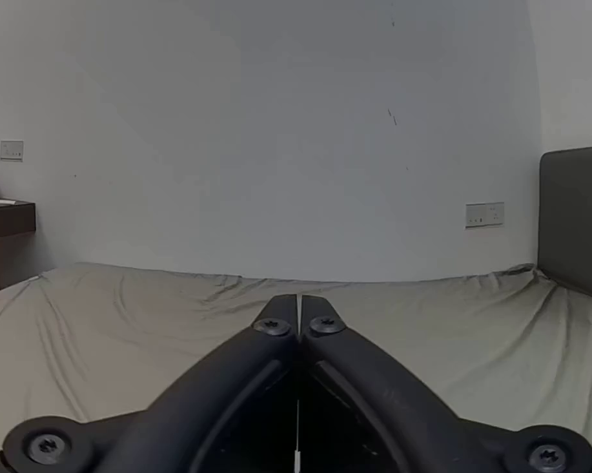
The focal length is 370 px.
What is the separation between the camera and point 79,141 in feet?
4.689

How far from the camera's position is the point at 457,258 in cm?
142.8

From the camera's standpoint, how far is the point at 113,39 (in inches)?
52.69

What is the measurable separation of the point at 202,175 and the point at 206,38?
22.57 inches

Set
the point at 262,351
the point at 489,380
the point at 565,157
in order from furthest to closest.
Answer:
the point at 565,157, the point at 489,380, the point at 262,351

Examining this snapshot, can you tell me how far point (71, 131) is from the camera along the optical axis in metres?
1.423

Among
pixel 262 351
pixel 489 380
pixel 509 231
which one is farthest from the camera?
pixel 509 231

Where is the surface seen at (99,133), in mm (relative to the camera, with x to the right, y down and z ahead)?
(-867, -405, 1417)

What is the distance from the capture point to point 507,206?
1.379 metres

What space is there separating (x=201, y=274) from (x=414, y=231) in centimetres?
86.9

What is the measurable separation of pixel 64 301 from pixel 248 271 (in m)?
0.706

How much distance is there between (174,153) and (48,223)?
75.8 centimetres

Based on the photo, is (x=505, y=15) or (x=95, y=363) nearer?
(x=95, y=363)

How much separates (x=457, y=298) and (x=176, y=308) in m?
0.924

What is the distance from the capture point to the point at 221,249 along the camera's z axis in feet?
4.822

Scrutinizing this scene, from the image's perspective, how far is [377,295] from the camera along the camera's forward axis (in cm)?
129.2

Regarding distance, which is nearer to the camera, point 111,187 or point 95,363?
point 95,363

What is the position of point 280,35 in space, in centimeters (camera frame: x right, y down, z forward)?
(-6.6, -79.6, 130.5)

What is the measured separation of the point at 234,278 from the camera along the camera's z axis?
1.474 metres

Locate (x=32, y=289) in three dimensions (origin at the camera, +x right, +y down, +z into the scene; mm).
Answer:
(-914, 247, 1099)

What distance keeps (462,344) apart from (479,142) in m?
0.861

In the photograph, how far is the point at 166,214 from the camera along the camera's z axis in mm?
1459

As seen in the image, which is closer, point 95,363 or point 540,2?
point 95,363
